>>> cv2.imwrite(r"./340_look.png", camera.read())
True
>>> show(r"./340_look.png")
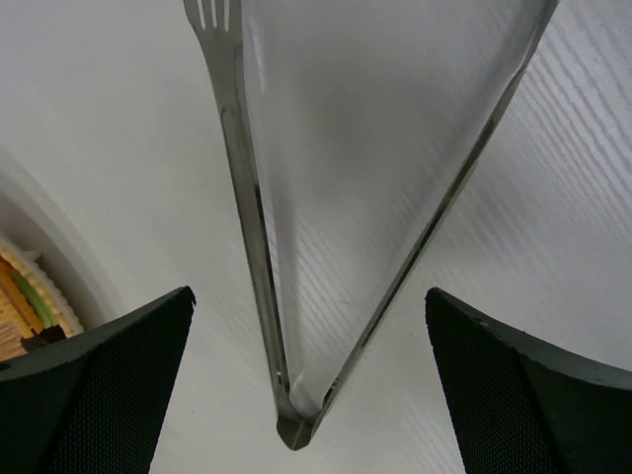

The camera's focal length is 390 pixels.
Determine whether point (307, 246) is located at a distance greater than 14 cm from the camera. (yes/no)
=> Yes.
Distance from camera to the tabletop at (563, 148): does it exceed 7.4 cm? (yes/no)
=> Yes.
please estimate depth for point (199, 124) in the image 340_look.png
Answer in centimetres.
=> ~19.3 cm.
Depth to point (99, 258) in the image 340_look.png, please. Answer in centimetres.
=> ~25.0 cm.
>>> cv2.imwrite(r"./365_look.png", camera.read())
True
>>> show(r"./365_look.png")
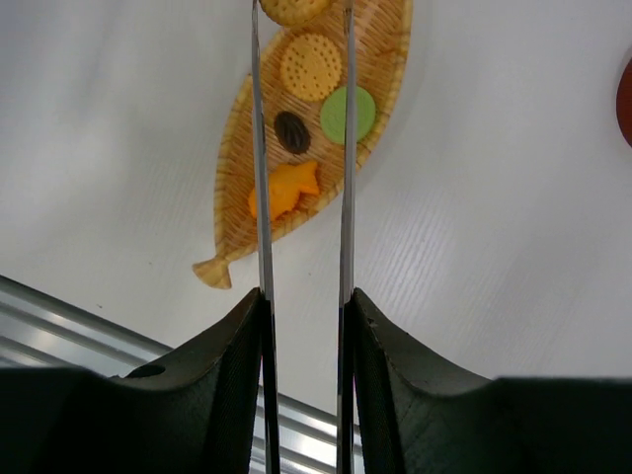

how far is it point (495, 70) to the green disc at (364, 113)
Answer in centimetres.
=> ~11.9 cm.
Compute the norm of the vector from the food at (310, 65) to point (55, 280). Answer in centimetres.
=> ~28.3 cm.
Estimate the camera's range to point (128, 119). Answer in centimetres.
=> ~31.5 cm.
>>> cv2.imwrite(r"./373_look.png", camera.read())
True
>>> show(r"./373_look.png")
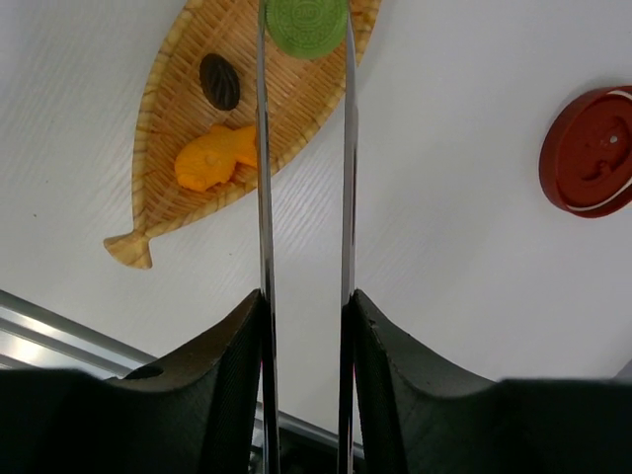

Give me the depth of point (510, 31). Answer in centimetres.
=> ~30.1 cm.
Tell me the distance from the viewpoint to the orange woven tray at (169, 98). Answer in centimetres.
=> ~24.4 cm.
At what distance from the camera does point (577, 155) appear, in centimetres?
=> ~34.7 cm.
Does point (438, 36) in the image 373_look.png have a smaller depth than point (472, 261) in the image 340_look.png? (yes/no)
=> No.
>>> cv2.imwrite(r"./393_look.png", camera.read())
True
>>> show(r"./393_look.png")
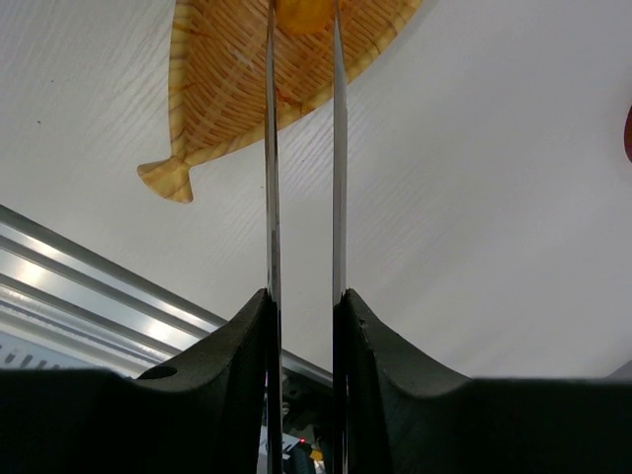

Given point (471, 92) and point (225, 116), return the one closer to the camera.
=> Point (225, 116).
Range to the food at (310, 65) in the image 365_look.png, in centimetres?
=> ~28.3 cm.
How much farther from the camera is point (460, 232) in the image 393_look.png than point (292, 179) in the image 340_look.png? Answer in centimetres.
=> 14.2 cm.
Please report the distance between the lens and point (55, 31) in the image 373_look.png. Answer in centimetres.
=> ~23.7 cm.
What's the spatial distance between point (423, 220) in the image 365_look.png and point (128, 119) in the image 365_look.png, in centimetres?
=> ~25.8 cm.
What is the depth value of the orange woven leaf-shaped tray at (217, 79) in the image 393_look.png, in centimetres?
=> ~21.2 cm.
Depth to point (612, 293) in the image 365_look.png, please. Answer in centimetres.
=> ~33.8 cm.
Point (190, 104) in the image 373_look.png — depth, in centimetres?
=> ~25.8 cm.
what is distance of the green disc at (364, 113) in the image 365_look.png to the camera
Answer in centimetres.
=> ~28.5 cm.
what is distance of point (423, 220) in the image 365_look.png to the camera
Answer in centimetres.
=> ~32.8 cm.
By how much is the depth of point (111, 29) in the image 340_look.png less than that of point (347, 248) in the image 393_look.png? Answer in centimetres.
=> 12.6 cm.
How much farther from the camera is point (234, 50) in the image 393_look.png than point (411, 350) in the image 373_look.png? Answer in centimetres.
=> 12.5 cm.
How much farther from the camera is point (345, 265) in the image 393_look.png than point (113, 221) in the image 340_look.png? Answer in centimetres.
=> 8.4 cm.
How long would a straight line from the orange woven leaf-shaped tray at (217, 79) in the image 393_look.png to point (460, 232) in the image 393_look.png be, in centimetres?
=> ~22.8 cm.
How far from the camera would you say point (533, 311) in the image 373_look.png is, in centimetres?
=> ~41.7 cm.
